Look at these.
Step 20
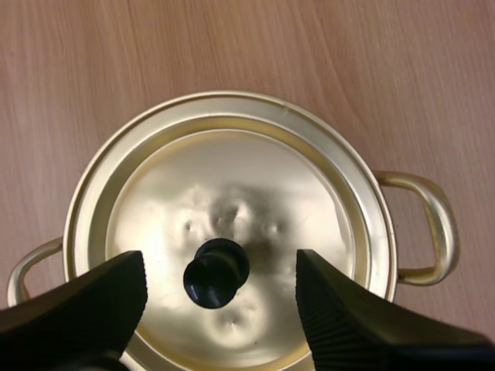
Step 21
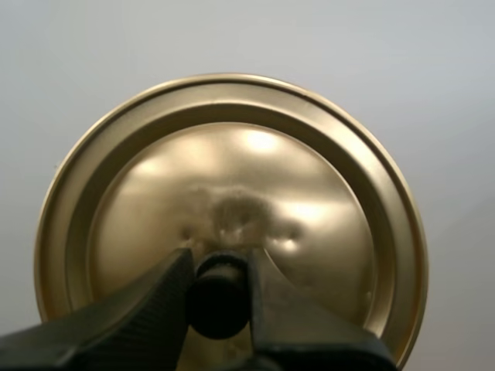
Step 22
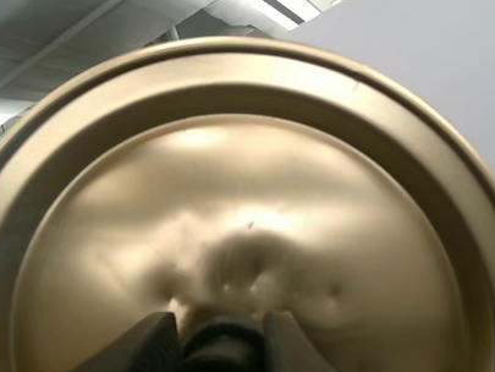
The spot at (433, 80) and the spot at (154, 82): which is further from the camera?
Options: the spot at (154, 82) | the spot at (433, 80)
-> the spot at (433, 80)
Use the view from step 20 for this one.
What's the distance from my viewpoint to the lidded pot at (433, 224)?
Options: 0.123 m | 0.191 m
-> 0.123 m
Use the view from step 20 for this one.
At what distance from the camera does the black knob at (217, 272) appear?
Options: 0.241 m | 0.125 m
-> 0.125 m
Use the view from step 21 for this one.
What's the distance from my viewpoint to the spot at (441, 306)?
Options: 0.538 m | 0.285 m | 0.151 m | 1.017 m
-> 0.538 m
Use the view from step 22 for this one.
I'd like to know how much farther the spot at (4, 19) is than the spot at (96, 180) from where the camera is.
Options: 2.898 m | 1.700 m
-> 2.898 m
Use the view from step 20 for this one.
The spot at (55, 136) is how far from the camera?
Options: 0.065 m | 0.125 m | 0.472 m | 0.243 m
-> 0.243 m
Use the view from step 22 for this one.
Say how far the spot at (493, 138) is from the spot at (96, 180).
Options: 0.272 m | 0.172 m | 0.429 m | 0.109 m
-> 0.429 m
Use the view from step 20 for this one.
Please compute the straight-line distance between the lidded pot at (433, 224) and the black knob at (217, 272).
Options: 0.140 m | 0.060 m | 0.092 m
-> 0.092 m
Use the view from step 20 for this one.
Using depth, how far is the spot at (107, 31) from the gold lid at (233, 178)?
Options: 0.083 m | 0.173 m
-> 0.173 m
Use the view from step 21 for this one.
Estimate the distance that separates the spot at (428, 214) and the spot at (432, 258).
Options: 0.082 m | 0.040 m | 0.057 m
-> 0.082 m
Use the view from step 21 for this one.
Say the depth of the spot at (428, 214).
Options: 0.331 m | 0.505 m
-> 0.505 m
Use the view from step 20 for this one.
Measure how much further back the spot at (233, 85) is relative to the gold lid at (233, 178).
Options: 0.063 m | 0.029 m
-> 0.063 m
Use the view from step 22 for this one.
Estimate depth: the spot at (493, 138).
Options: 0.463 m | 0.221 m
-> 0.463 m
